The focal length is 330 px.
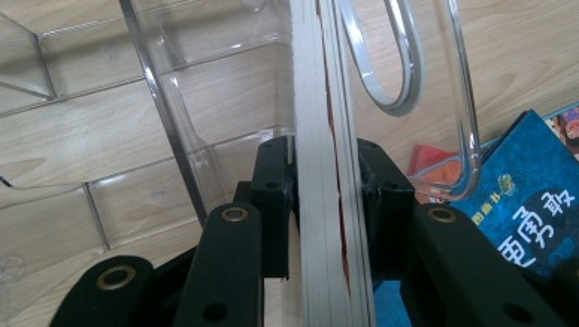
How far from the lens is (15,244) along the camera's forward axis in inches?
8.00

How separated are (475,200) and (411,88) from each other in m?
0.152

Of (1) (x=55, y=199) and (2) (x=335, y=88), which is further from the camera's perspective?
(1) (x=55, y=199)

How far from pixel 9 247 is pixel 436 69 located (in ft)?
0.850

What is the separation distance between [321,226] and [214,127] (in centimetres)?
15.7

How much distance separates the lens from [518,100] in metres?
0.260

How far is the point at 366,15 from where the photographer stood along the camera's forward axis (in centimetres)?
23.7

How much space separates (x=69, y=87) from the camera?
0.206 metres

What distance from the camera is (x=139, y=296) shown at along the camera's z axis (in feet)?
0.178

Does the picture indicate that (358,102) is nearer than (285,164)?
No

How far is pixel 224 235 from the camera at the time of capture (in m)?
0.067

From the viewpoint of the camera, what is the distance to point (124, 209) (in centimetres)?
21.3

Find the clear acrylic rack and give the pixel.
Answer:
(154, 93)

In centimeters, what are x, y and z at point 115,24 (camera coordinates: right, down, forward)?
(-11.4, -9.1, 20.9)

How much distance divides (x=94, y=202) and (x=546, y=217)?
0.313 m

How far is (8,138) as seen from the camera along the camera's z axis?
0.201 meters

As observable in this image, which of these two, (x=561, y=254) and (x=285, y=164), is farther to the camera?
(x=561, y=254)

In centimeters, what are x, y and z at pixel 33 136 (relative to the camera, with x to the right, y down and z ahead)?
(-16.4, -1.7, 20.3)
